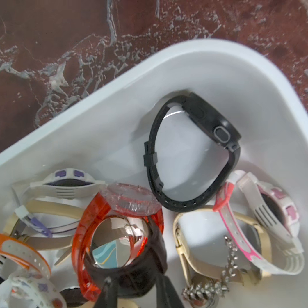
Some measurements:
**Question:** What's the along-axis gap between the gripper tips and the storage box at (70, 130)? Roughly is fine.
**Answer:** roughly 2 inches

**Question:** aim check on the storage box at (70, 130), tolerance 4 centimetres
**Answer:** no

